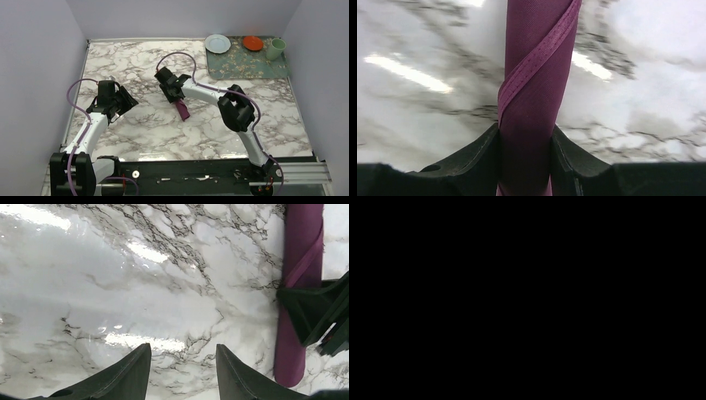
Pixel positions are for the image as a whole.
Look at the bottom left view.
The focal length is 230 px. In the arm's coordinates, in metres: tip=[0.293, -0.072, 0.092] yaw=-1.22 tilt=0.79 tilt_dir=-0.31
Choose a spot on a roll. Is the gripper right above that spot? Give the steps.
Roll: at (302, 276)
Going straight down, the gripper lands at: (140, 320)
Offset right in the picture ~ 0.186 m
Offset up in the picture ~ 0.033 m
Picture right, in the arm's axes = (cos(yaw), sin(yaw)) = (cos(-1.22), sin(-1.22)) = (0.344, -0.939)
Picture up, in the arm's axes = (-sin(yaw), cos(yaw)) = (0.939, 0.344)
Move = offset right * picture right + offset up * picture up = 0.186 * (0.344, -0.939) + 0.033 * (0.939, 0.344) = (0.095, -0.163) m
Goal = tip + move = (0.293, -0.072) + (0.095, -0.163) = (0.388, -0.235) m
Length of the move = sqrt(0.095**2 + (-0.163)**2) = 0.189 m
Lined up (within 0.02 m)? 0.189 >= 0.02, so no
